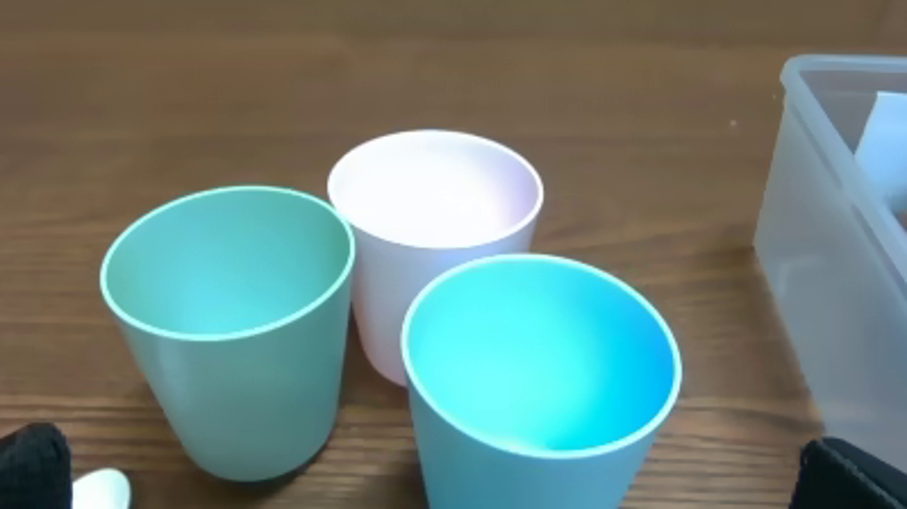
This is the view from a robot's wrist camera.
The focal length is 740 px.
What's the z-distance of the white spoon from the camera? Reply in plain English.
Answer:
The white spoon has a depth from the camera of 249 mm.
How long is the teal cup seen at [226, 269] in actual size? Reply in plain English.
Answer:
The span of the teal cup seen at [226, 269] along its longest direction is 99 mm.
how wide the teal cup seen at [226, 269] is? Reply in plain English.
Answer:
The width across the teal cup seen at [226, 269] works out to 68 mm.
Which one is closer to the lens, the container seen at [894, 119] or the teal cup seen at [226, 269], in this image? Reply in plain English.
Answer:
In the comparison between the container seen at [894, 119] and the teal cup seen at [226, 269], the closer to the camera is the teal cup.
